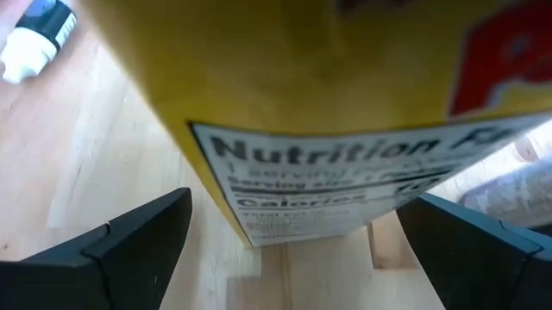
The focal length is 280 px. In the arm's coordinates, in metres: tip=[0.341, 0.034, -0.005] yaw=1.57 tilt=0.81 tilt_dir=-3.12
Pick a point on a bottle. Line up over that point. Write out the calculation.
Bottle: pixel (45, 26)
Going straight down, the gripper lands at: (299, 208)
Gap right in the image ≈ -0.125 m
Gap up in the image ≈ 0.086 m
Image right, in the arm's axes = (cos(yaw), sin(yaw)) = (cos(1.57), sin(1.57)) = (0.001, 1.000)
Image up, in the arm's axes = (-sin(yaw), cos(yaw)) = (-1.000, 0.001)
Move = gap right × image right + gap up × image up = -0.125 × (0.001, 1.000) + 0.086 × (-1.000, 0.001) = (-0.086, -0.125) m
New position = tip + move = (0.341, 0.034) + (-0.086, -0.125) = (0.255, -0.091) m
Length of the move = √((-0.086)² + (-0.125)²) = 0.152 m
Lined up to begin with (within 0.02 m)? 0.152 ≥ 0.02, so no
